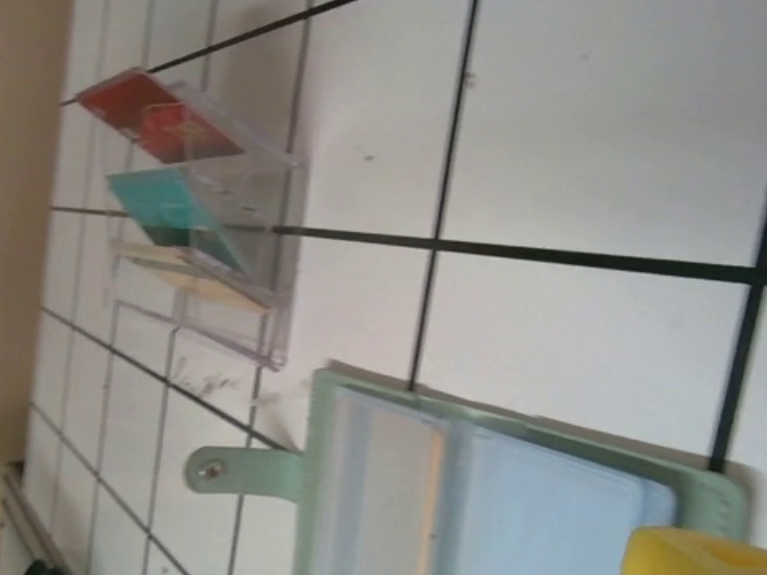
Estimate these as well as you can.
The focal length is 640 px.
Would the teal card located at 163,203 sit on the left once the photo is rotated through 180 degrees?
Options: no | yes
no
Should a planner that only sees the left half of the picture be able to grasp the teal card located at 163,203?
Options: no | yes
yes
